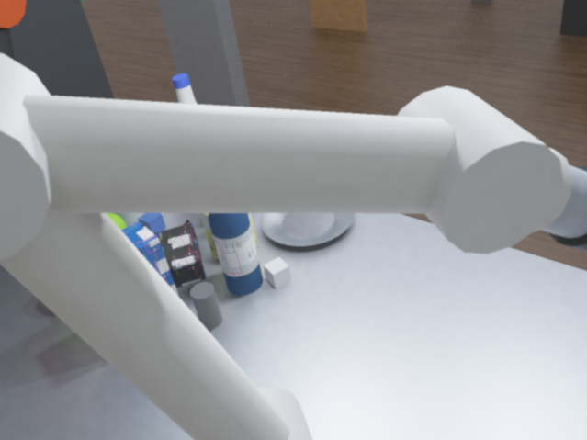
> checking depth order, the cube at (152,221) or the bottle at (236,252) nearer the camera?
The bottle
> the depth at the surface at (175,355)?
41.2 centimeters
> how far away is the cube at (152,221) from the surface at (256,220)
19.2 centimeters
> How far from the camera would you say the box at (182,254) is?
96.2 centimeters
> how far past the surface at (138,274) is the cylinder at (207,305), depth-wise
46.5 centimeters
